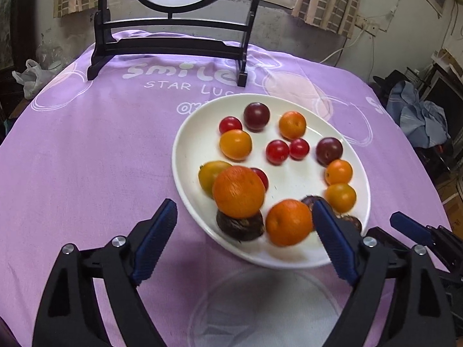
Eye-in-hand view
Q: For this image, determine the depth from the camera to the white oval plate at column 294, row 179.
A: 244 mm
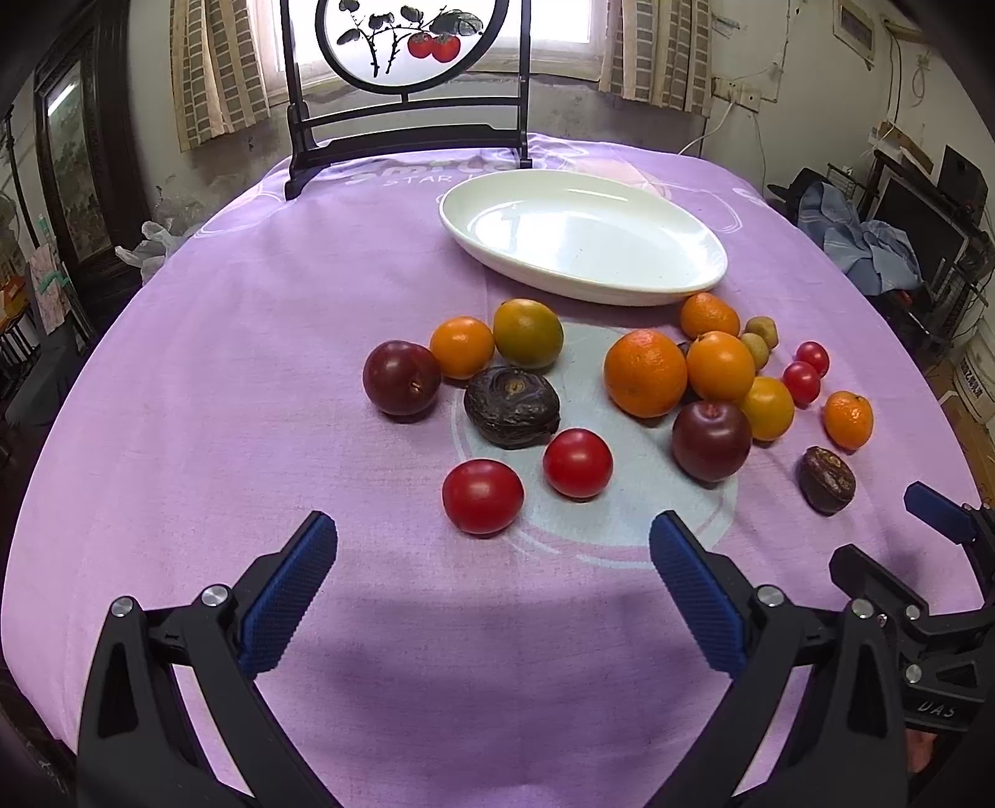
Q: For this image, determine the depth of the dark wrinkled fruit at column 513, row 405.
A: 177 mm
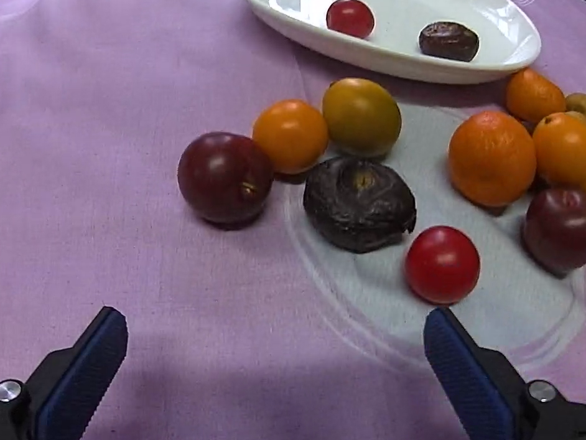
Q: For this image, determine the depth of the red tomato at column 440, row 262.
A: 130 mm
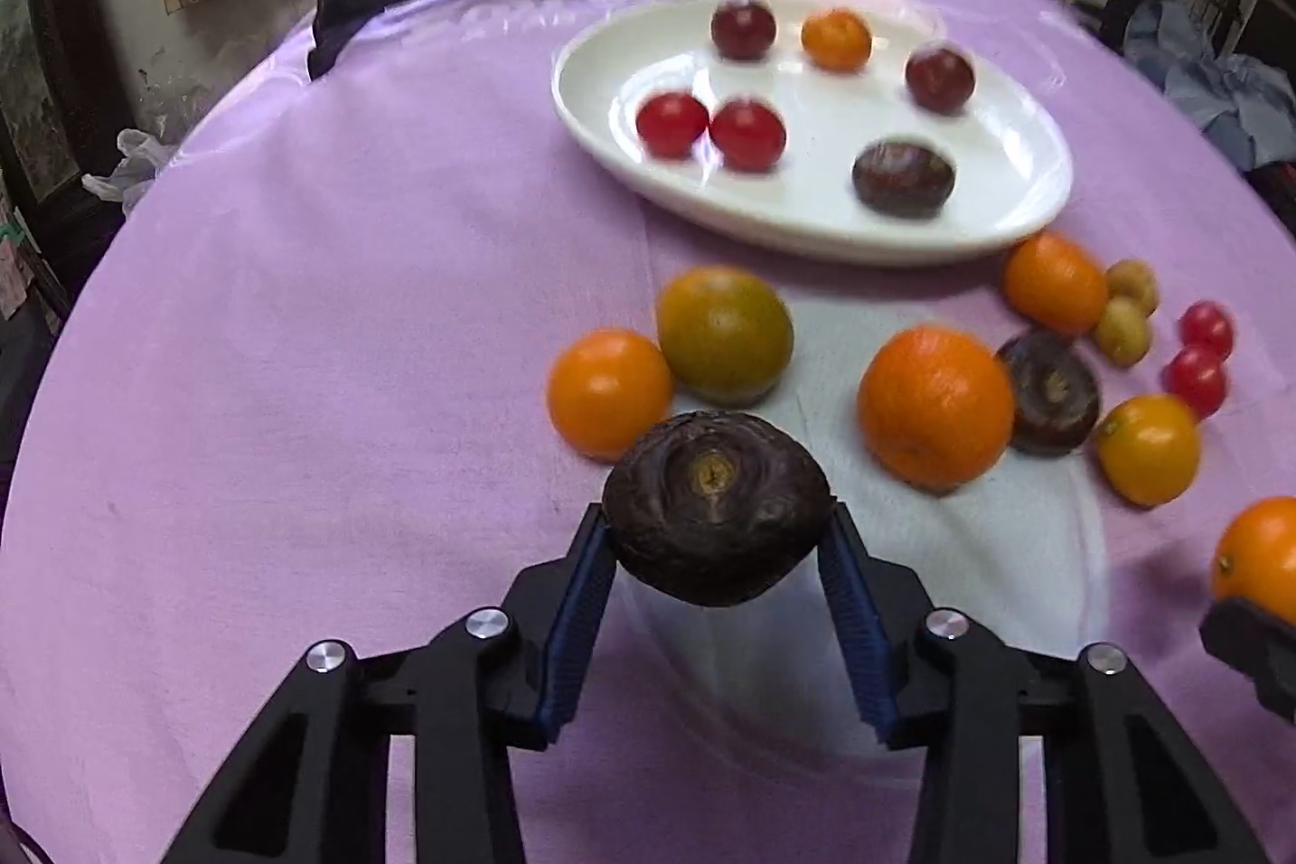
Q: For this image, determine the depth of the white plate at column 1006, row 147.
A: 250 mm
